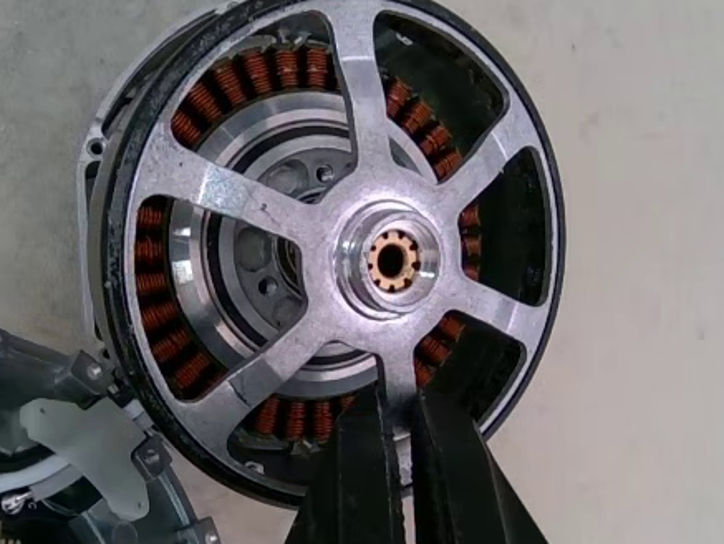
Q: Tell me the distance between the camera and the spot at column 476, row 241. Answer in centimetres. Write numbers in words.
A: twelve centimetres
Q: From where this photo was taken, how far away is the spot at column 595, row 97 (centimetres)? Write numbers in words.
A: twenty-one centimetres
Q: Depth estimate for the spot at column 438, row 524, please. Answer in centimetres. Write numbers in words.
A: seven centimetres
Q: depth from camera for the spot at column 313, row 403
Answer in centimetres. Write numbers in words.
A: ten centimetres
Q: Does the spot at column 38, row 57 or the spot at column 410, row 281 sit farther from the camera?
A: the spot at column 38, row 57
Q: depth of the spot at column 294, row 428
Answer in centimetres. Write numbers in words.
A: ten centimetres
